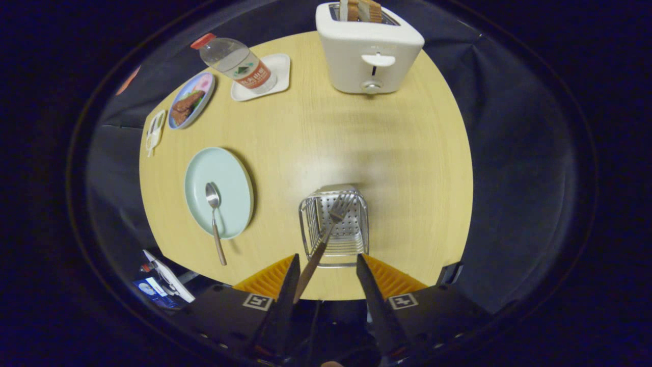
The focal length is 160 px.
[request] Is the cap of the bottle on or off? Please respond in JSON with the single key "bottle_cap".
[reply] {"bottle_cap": "on"}
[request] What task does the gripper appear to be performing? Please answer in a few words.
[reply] Moving a fork at a metal basket
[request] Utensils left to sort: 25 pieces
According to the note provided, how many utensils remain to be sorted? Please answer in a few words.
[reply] 25 pieces
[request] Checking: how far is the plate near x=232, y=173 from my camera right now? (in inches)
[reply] Around 10.5 inches.
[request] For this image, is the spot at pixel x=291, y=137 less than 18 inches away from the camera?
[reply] yes
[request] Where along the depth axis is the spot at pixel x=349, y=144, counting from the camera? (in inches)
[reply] 9.9 inches.
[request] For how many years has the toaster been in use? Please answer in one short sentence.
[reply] The photo does not show how long the toaster has been in use.
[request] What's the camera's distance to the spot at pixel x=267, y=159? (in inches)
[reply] The spot at pixel x=267, y=159 sits about 10.5 inches away.
